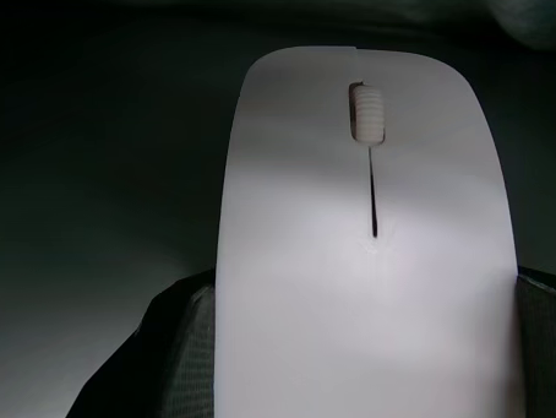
Find the depth of the spot at pixel (541, 380). A rough figure will do.
73 mm
Check: the spot at pixel (432, 316) nearer than 110 mm to camera? (Y/N)
Y
i need the depth for the spot at pixel (363, 319)
A rough figure will do.
79 mm
For the log: distance between the spot at pixel (326, 161) and the spot at pixel (541, 380)? A rough figure will do.
52 mm
Along the viewing direction, how far away is the spot at pixel (392, 135)? A rough figure will do.
94 mm
